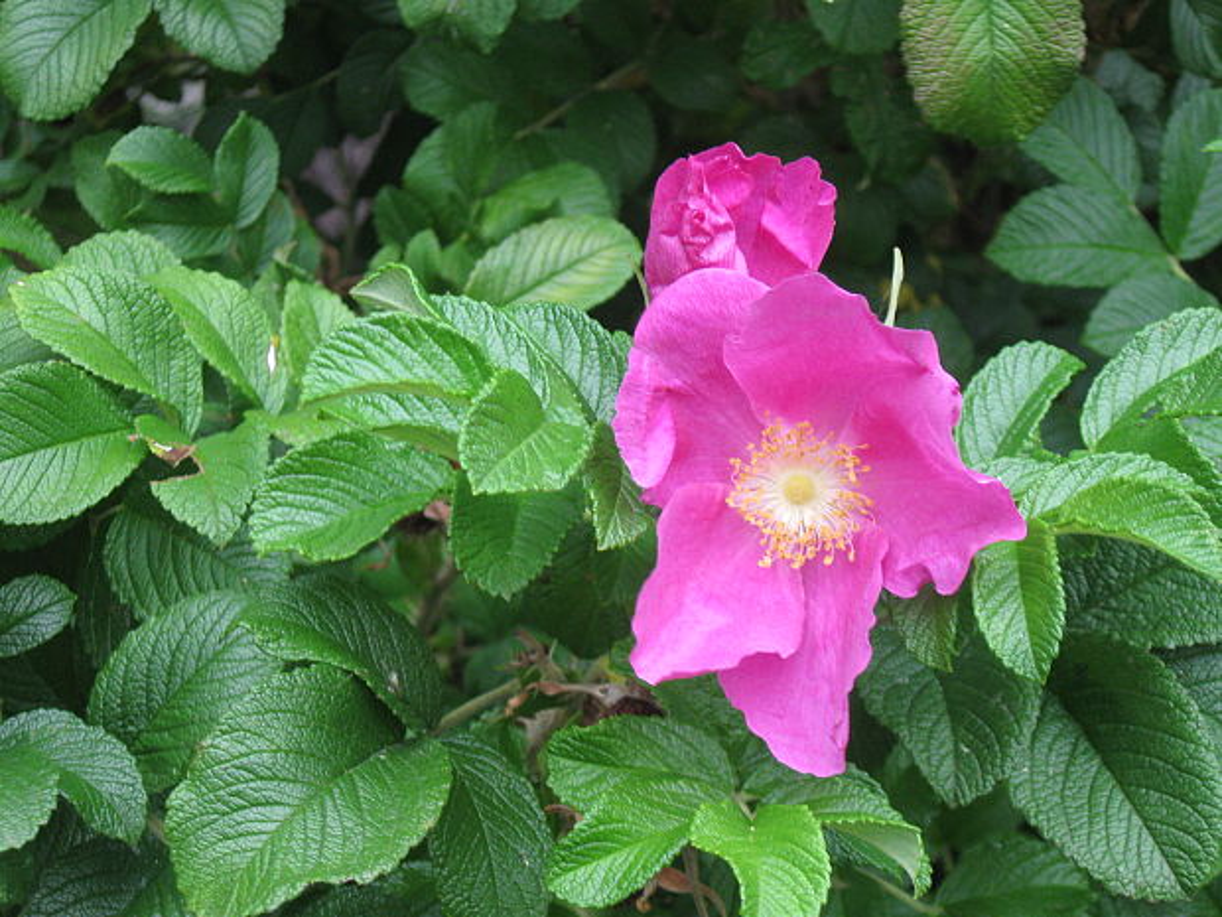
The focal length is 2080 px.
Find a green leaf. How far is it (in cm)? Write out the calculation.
Location: (349, 641)
Endpoints: (259, 594), (440, 689)
Apparent size = √((440 − 259)² + (689 − 594)²) = 204 px
True size ≈ 3.8 cm
Depth = focal length × true size ÷ apparent size = 2080 × 3.8 ÷ 204 = 38.7 cm
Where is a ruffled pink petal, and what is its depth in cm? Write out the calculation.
Location: (816, 665)
Endpoints: (777, 758), (870, 529)
Apparent size = √((870 − 777)² + (758 − 529)²) = 247 px
True size ≈ 4.1 cm
Depth = focal length × true size ÷ apparent size = 2080 × 4.1 ÷ 247 = 34.5 cm
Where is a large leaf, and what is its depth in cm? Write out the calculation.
Location: (341, 493)
Endpoints: (251, 523), (446, 462)
Apparent size = √((446 − 251)² + (523 − 462)²) = 204 px
True size ≈ 3.5 cm
Depth = focal length × true size ÷ apparent size = 2080 × 3.5 ÷ 204 = 35.7 cm
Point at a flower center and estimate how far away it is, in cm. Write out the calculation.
Location: (801, 493)
Endpoints: (761, 432), (850, 559)
Apparent size = √((850 − 761)² + (559 − 432)²) = 155 px
True size ≈ 2.7 cm
Depth = focal length × true size ÷ apparent size = 2080 × 2.7 ÷ 155 = 36.2 cm
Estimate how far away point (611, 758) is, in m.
0.361
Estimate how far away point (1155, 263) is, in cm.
49.6
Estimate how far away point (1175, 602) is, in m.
0.384
